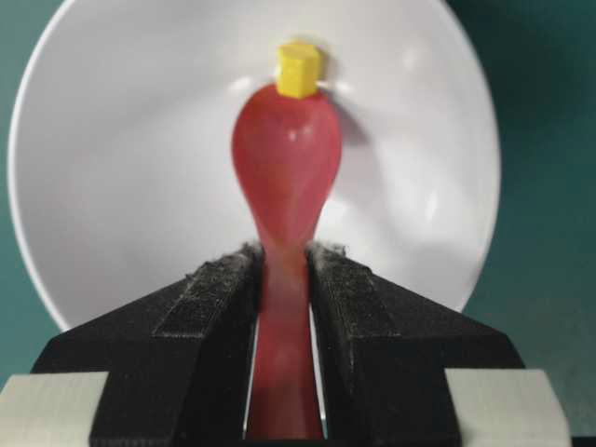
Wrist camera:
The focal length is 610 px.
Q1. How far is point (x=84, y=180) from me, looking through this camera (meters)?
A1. about 0.210 meters

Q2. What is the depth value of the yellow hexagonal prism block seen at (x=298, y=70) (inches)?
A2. about 7.7 inches

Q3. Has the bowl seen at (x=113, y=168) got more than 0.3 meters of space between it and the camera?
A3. no

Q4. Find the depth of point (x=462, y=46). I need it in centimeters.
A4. about 15.3 centimeters

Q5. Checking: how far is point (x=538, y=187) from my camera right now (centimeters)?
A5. about 21.8 centimeters

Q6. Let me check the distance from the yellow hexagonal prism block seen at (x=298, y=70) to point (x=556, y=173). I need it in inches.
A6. about 3.9 inches

